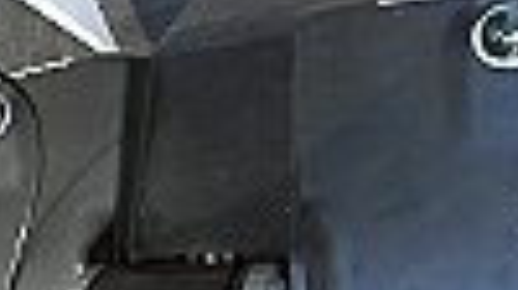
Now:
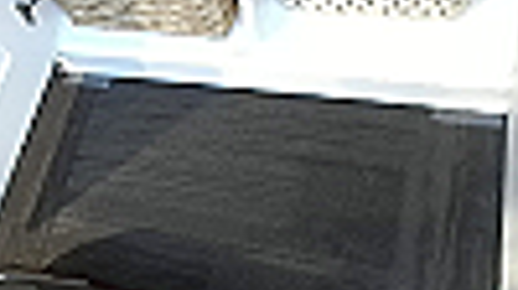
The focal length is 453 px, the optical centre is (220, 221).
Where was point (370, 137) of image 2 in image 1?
out of view
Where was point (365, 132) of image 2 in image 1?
out of view
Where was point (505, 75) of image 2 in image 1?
out of view
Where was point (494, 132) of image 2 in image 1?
out of view
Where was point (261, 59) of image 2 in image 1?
out of view
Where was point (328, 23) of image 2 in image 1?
out of view
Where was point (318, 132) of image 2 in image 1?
out of view
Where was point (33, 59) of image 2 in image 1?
out of view
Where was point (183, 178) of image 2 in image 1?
out of view
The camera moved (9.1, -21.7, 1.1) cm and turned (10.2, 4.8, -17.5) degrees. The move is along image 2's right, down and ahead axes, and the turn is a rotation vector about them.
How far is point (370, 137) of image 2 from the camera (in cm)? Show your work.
Match in image 1: out of view, so can't triangulate
Depth by eye ~ 78.5 cm
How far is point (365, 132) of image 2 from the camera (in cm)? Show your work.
Match in image 1: out of view, so can't triangulate
Depth by eye ~ 78.9 cm
